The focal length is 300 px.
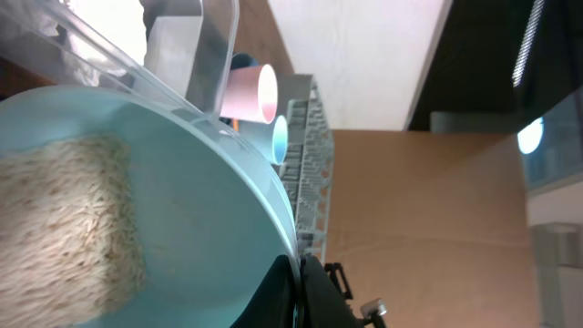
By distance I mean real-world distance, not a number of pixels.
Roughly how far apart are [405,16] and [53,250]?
704 mm

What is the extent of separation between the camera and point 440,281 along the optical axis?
1038 millimetres

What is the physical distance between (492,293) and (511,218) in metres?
0.273

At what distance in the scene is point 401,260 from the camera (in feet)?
3.535

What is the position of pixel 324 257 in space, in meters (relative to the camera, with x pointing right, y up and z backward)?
(0.117, -0.352, -1.122)

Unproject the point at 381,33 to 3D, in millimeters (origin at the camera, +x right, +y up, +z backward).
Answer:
(202, 304, -681)

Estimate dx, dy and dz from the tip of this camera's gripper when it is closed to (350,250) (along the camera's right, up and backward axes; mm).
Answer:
(213, -289, -1021)

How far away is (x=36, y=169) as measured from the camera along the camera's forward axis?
108mm

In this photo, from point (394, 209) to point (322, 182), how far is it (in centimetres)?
37.4

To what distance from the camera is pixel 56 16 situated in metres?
0.123

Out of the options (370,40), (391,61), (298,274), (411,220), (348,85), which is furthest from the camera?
(411,220)

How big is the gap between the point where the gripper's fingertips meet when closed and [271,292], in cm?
2.8

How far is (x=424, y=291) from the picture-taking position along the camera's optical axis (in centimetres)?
103.8

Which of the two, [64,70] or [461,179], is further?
[461,179]

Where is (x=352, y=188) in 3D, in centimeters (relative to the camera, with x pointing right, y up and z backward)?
(23.3, -9.3, -116.7)

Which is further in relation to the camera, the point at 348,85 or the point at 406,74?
the point at 348,85

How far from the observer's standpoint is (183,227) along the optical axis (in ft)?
0.439

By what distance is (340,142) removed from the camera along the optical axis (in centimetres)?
123.0

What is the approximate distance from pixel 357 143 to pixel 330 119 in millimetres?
161

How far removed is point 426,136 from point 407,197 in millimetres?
259

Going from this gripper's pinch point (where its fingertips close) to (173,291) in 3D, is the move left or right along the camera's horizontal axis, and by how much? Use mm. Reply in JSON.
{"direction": "left", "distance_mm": 56}

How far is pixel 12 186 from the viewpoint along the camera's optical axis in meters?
0.106

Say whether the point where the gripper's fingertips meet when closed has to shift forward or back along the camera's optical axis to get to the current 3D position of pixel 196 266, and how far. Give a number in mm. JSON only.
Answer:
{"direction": "forward", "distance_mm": 42}

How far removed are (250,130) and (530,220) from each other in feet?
3.705

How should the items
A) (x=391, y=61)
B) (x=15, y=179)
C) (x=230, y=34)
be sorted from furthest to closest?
(x=391, y=61) → (x=230, y=34) → (x=15, y=179)

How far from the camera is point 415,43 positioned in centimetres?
70.4
